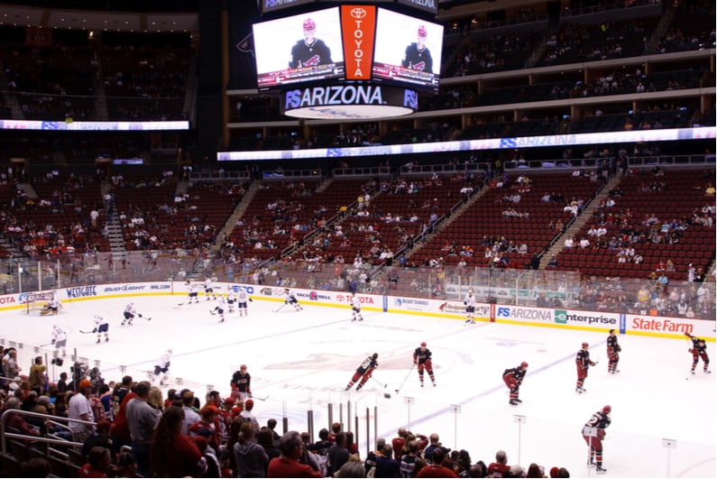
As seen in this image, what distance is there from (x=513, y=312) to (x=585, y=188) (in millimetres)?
9851

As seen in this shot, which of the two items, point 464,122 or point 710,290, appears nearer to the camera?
point 710,290

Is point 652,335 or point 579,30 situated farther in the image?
point 579,30

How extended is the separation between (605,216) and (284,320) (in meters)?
13.7

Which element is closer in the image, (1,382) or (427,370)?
(1,382)

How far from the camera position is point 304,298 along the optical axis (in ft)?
99.9

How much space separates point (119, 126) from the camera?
42281 millimetres

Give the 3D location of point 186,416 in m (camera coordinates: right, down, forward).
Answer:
(-1.86, 1.91, 7.57)

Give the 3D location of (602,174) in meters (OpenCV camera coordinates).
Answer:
(11.36, -3.02, 32.56)

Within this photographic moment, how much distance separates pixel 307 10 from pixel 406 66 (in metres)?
3.12

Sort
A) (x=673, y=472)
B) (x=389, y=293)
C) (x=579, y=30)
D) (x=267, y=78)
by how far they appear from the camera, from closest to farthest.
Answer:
(x=673, y=472) → (x=267, y=78) → (x=389, y=293) → (x=579, y=30)

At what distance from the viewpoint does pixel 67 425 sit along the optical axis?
8.27 m

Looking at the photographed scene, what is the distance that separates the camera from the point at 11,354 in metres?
13.2

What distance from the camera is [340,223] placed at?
119ft

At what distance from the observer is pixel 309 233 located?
1423 inches

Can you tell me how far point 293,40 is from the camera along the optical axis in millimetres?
19859

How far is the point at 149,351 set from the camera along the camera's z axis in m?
20.1

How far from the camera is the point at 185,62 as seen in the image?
48.4 metres

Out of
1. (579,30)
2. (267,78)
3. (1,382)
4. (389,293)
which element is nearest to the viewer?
(1,382)

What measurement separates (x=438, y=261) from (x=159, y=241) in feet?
52.8

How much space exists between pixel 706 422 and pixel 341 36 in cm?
1268

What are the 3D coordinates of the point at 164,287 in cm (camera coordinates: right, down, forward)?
(-939, 232, 3394)

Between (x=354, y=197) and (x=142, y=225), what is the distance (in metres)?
11.8
